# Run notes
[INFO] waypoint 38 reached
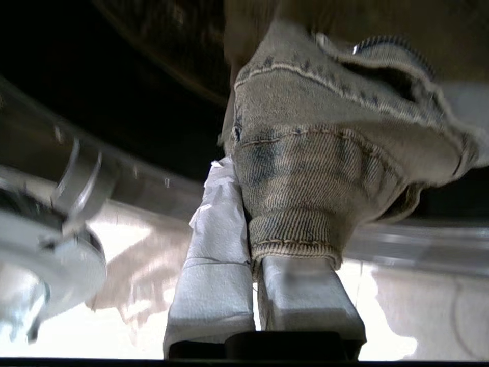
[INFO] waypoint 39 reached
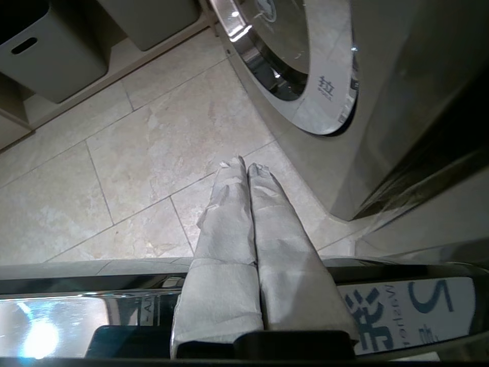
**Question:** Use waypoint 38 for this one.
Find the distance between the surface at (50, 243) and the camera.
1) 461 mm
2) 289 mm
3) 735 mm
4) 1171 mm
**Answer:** 2

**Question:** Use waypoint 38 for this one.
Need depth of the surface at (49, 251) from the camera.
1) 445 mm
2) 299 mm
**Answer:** 2

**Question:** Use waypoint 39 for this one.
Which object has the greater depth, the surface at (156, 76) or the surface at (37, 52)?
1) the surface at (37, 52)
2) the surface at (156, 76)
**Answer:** 2

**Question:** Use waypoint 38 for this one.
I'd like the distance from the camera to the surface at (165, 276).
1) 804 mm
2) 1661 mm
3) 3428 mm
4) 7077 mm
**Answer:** 1

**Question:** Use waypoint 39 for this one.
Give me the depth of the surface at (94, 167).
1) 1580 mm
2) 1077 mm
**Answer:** 2

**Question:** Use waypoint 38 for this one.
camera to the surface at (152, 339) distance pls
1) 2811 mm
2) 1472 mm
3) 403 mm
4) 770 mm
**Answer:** 4

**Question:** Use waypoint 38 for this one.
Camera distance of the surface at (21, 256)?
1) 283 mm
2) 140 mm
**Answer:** 1

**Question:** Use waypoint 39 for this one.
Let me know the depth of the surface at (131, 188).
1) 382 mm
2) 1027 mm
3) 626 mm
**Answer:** 2

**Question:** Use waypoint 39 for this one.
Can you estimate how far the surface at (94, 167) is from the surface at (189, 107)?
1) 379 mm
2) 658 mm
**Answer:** 1

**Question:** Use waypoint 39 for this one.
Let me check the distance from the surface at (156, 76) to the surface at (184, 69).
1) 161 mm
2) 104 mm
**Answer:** 2

